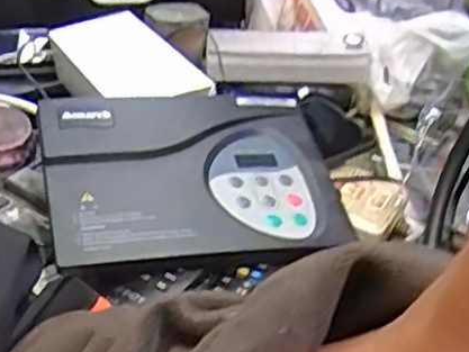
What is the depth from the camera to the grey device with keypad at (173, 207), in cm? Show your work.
Edge pixels: (45, 185), (323, 161)
Physical span across the view ≈ 19.5 cm
Apparent span = √((323 - 45)² + (185 - 161)²) = 279 px
Focal length ≈ 720 px
Distance = focal length × physical span / apparent span = 720 × 19.5 / 279 = 50.3 cm
